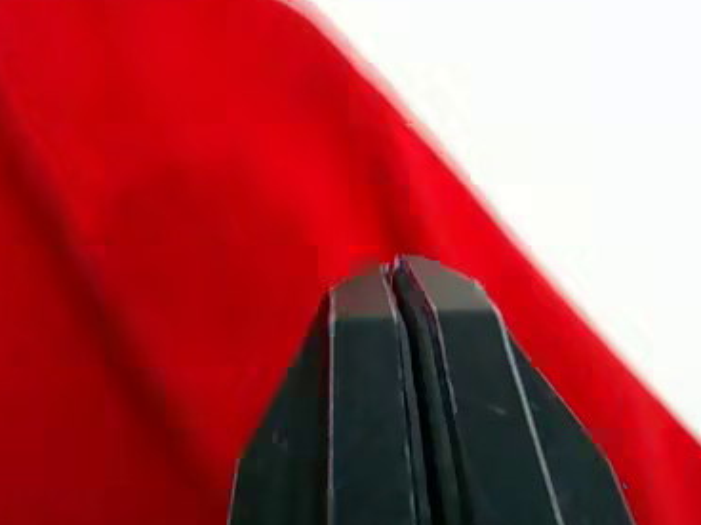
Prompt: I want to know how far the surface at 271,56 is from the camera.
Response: 18 centimeters

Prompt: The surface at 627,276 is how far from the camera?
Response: 16 centimeters

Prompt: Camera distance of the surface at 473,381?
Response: 7 centimeters

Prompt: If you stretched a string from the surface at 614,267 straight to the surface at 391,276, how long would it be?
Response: 9 centimeters

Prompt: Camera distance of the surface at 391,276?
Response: 9 centimeters

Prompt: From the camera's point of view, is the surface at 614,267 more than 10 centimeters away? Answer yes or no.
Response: Yes

